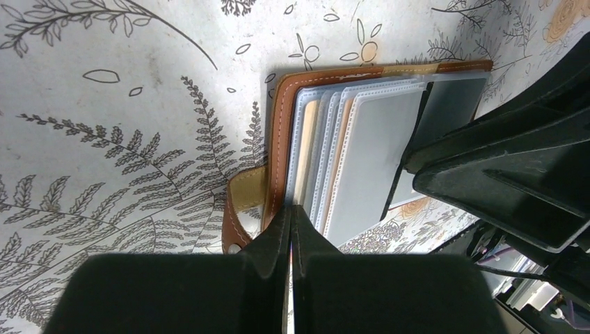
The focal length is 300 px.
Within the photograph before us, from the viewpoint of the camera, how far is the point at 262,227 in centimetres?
14.8

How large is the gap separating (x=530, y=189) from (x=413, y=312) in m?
0.156

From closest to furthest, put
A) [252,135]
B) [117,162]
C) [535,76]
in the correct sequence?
[117,162] < [252,135] < [535,76]

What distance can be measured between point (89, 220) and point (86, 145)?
0.029 m

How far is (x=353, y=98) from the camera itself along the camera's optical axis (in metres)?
0.129

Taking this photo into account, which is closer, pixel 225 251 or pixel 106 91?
pixel 106 91

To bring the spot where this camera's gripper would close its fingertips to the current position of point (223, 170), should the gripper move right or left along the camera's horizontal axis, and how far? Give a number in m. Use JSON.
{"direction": "left", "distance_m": 0.028}

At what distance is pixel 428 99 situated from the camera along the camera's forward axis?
6.47 inches

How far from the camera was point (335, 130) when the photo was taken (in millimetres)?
134

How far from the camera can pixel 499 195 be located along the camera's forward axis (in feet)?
0.513

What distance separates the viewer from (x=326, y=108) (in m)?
0.126

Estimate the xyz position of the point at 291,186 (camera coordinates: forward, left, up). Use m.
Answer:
(0.139, 0.002, -0.008)

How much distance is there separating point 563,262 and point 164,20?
1.619ft

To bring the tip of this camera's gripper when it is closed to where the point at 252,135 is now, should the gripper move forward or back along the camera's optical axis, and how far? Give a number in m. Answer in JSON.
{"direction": "back", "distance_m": 0.027}

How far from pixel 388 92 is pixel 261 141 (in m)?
0.065

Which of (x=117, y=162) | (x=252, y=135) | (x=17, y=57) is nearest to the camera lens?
(x=17, y=57)

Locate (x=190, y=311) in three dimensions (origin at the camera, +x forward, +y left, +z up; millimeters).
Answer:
(30, 11, -14)

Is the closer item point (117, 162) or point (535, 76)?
point (117, 162)

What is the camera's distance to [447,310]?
0.098ft

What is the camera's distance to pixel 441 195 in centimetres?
16.1

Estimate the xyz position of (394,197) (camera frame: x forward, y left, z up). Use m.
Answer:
(0.205, -0.067, -0.019)

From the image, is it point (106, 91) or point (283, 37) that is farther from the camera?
point (283, 37)

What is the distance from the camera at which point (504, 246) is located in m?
0.455

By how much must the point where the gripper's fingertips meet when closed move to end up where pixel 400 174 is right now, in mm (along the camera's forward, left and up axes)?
(42, -69, 16)

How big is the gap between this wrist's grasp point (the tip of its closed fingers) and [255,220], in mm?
19

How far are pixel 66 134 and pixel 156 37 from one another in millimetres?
39
